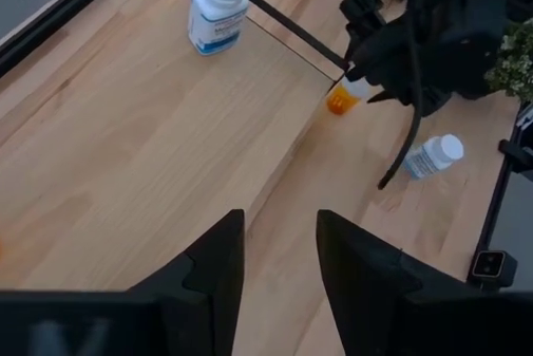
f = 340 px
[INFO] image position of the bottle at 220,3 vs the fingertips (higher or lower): higher
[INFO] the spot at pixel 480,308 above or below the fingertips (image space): below
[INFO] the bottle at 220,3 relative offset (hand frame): left by 41 mm, up by 90 mm, forward by 240 mm
